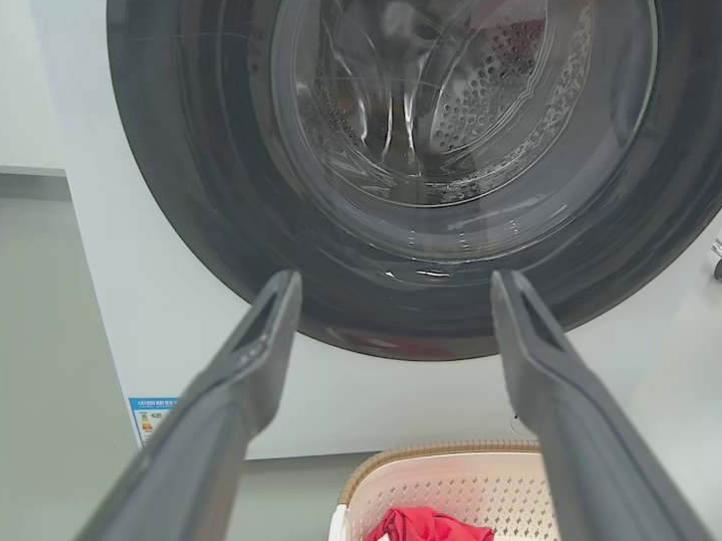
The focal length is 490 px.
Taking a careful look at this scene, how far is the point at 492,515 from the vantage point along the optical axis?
1.752 ft

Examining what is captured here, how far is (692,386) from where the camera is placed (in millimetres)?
795

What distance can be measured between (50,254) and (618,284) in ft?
3.24

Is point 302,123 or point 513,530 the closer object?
point 302,123

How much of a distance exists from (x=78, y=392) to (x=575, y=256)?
668 millimetres

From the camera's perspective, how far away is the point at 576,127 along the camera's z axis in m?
0.41

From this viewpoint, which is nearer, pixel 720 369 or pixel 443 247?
pixel 443 247

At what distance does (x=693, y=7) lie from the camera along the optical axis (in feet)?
1.05

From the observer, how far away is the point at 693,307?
97.7 centimetres

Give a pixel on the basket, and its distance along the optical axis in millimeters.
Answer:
(443,488), 513 millimeters

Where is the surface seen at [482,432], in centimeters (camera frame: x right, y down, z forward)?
(15.7, 20.8, 61.1)

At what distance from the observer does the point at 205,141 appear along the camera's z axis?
33.7cm

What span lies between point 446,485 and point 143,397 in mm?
330

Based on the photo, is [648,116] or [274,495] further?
[274,495]

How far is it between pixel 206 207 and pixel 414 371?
284 mm

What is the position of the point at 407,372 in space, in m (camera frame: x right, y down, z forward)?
(0.052, 0.111, 0.525)

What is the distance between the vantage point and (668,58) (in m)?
0.34

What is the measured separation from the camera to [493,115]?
1.375 ft
